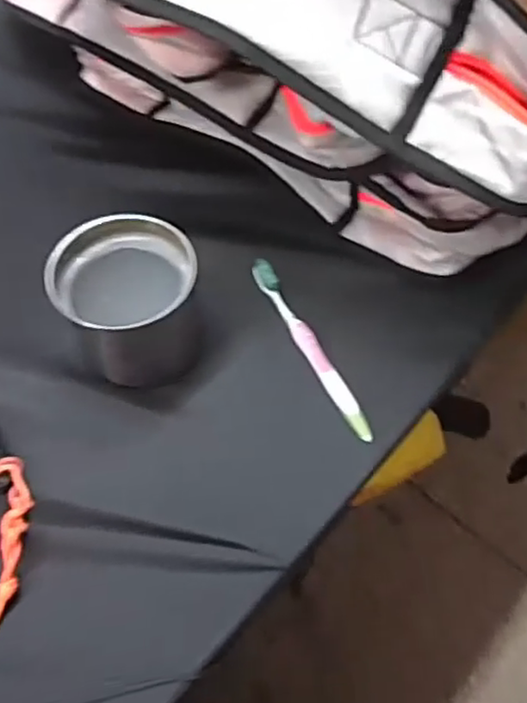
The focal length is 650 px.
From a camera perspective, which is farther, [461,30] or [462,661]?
[462,661]

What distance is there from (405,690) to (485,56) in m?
1.024

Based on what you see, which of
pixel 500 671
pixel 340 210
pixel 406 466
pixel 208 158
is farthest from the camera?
pixel 500 671

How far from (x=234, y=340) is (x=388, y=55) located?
10.34 inches

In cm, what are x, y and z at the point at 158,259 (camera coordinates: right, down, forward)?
(-7.8, -7.0, 50.7)

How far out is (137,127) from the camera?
0.680 m

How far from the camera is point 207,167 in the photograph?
0.689 m

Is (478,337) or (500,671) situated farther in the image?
(500,671)

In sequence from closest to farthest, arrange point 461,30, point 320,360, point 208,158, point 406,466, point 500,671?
point 461,30 → point 320,360 → point 208,158 → point 406,466 → point 500,671

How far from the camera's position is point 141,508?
1.810 feet

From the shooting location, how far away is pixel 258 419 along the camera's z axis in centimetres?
57.0

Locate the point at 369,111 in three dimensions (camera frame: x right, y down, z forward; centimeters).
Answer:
(6.9, -15.3, 41.3)

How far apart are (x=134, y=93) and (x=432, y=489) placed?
2.906 ft

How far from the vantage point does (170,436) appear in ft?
1.827

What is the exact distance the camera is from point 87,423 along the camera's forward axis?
0.535 metres

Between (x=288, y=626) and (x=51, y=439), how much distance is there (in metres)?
0.746

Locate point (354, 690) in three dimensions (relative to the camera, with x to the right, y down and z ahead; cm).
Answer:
(15.4, 56.6, 108.7)

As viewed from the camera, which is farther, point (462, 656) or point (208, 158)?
point (462, 656)

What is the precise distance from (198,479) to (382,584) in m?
0.707

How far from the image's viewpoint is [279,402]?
57.2 cm

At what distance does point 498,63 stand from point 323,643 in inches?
39.19

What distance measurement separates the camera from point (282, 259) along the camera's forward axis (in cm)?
59.3

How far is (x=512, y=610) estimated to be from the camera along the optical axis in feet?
3.614
